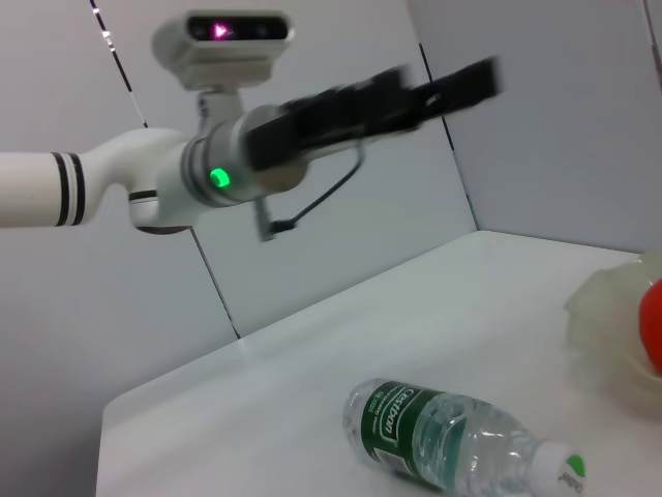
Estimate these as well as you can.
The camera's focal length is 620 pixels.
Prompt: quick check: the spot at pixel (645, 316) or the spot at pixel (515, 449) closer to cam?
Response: the spot at pixel (515, 449)

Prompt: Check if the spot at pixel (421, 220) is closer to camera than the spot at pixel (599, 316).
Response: no

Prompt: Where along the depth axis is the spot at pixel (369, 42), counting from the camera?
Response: 0.873 m

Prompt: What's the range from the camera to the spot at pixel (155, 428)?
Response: 0.685 m

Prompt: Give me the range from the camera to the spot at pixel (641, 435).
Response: 0.402 m

